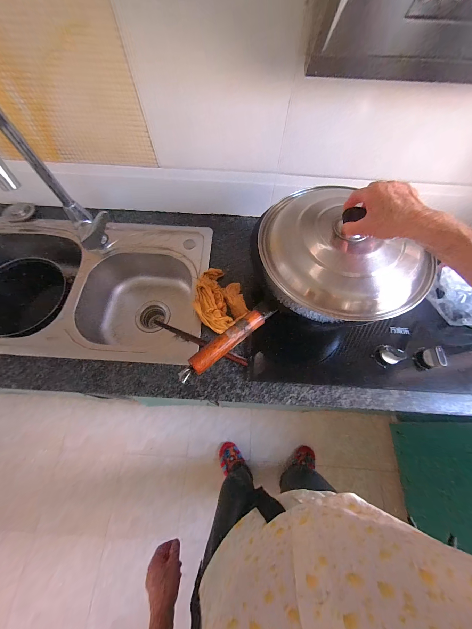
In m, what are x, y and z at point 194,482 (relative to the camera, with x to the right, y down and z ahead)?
(-0.191, 0.769, 1.075)

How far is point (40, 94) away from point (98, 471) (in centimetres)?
136.5

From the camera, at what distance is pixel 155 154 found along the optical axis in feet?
1.85

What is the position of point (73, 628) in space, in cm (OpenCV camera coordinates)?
(-59.0, 114.1, 85.3)

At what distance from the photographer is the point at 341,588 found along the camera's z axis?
0.18 metres

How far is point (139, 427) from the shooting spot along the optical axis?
3.852 feet

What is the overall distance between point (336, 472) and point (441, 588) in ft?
3.97

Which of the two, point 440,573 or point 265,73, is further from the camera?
point 265,73

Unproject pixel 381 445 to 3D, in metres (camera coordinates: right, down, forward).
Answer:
(0.710, 0.639, 1.145)

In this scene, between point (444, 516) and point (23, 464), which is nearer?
point (444, 516)

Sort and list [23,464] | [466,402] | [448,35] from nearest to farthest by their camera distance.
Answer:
[448,35]
[466,402]
[23,464]

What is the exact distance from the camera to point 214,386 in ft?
1.71

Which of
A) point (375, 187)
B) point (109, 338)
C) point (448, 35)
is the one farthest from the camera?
point (109, 338)

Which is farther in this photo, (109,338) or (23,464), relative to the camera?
(23,464)

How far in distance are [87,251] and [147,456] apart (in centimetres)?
96.7

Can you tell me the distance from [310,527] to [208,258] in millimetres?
580

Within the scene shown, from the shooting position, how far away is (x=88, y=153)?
0.60 m

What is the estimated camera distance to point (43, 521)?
1013 mm

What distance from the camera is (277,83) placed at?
440mm

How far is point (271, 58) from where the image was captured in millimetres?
411

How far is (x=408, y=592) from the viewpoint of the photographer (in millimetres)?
164

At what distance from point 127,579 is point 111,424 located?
0.59 m

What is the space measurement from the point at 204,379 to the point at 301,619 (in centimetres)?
38.9
